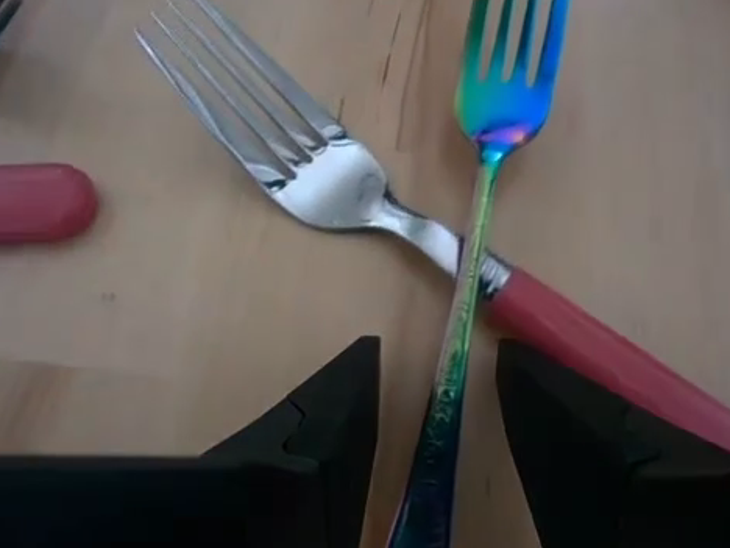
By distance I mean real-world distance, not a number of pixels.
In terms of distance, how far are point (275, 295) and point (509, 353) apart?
55 millimetres

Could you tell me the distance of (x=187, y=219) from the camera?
0.127 meters

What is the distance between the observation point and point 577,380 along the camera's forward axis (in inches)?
3.17

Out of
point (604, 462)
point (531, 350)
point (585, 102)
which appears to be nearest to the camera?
point (604, 462)

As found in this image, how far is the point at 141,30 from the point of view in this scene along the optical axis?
14.9cm

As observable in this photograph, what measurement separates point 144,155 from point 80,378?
0.057 meters

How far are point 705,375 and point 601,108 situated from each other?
77mm

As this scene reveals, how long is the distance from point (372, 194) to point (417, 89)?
3.7 cm

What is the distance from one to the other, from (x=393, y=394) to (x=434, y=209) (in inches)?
1.86

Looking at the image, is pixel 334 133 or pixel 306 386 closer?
pixel 306 386

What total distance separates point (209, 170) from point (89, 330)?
47 mm

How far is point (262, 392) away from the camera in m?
0.112

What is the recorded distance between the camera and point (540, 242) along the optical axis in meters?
0.124

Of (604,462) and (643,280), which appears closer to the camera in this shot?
(604,462)

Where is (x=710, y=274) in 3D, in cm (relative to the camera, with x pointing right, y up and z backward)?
(8.8, 0.0, -12.1)

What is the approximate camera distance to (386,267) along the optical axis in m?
0.122

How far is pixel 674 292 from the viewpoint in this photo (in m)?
0.119

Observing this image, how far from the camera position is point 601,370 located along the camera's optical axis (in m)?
0.104

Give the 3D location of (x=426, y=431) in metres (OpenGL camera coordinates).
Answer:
(0.013, -0.033, -0.104)

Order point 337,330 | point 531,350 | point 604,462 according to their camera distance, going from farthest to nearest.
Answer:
1. point 337,330
2. point 531,350
3. point 604,462

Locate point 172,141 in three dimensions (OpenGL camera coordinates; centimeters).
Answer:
(-5.0, 3.5, -13.5)

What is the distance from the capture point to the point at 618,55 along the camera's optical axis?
0.146 m

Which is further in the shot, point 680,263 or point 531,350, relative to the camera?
point 680,263
